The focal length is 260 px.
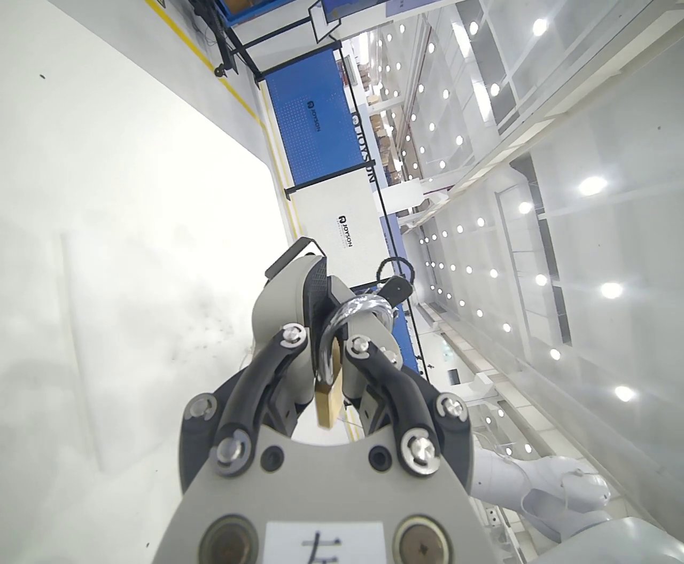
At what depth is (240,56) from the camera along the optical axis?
103.39 inches

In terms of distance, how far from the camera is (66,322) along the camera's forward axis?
186 millimetres

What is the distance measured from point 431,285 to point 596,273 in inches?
203.37

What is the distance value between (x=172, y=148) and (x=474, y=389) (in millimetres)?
9041

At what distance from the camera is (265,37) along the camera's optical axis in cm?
225.0

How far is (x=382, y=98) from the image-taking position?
29.475 feet

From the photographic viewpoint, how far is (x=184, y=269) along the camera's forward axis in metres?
0.325

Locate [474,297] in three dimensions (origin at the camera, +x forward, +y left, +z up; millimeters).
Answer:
(8968, -5046, -530)

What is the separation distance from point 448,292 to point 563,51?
287.20 inches

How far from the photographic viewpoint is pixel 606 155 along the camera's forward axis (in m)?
4.582

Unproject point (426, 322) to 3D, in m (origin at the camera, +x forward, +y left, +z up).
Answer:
(8.798, -3.234, -1.402)

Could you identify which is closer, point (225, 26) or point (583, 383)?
point (225, 26)

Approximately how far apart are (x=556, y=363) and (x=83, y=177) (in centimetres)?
962.5

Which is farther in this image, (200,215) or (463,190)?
(463,190)

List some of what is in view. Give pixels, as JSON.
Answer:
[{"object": "steel shackle", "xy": [354, 311]}]

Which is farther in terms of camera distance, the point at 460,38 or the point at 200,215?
the point at 460,38

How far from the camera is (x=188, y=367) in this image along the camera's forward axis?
0.300 m

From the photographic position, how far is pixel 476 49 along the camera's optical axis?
658.1 cm
